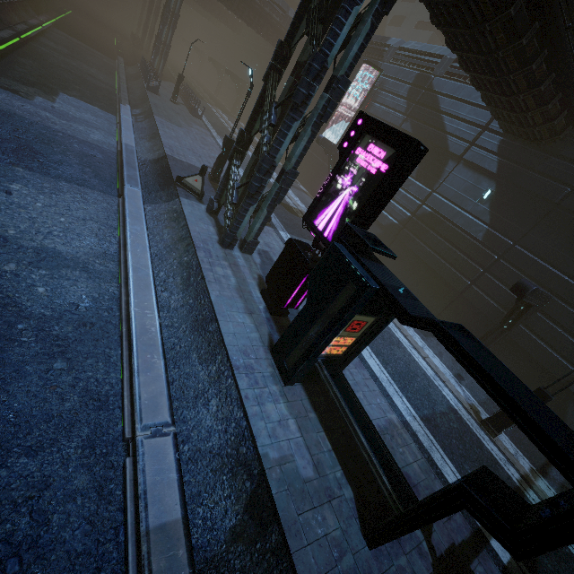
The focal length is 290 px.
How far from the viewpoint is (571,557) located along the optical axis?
7945 millimetres

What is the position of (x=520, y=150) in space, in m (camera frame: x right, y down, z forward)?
(12.50, -7.32, 15.36)

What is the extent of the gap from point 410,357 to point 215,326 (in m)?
8.69

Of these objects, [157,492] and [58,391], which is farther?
[58,391]

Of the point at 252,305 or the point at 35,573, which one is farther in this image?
the point at 252,305

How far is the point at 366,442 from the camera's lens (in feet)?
19.0

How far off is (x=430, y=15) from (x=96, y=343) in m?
15.5

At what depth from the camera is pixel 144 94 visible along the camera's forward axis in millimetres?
24875

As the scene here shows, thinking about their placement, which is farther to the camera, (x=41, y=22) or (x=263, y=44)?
(x=263, y=44)

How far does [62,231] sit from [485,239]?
19.4 meters

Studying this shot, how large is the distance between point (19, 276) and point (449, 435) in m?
13.0

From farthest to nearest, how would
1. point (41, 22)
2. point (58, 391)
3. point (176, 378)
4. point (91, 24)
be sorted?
1. point (91, 24)
2. point (41, 22)
3. point (176, 378)
4. point (58, 391)

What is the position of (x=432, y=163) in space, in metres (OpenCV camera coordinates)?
(9.81, -8.30, 19.31)

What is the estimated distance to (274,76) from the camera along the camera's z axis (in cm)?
991

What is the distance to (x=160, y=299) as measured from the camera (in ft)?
28.3

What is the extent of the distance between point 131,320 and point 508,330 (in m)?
16.7

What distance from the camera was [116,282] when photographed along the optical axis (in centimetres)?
838

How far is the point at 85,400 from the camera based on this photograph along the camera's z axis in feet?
18.6

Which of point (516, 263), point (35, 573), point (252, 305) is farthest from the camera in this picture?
point (516, 263)

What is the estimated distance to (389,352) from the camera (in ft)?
38.1

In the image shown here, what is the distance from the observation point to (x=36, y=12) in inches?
1185

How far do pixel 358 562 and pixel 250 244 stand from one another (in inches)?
370

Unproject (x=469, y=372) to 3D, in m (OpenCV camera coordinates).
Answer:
(2.81, 1.32, 4.41)
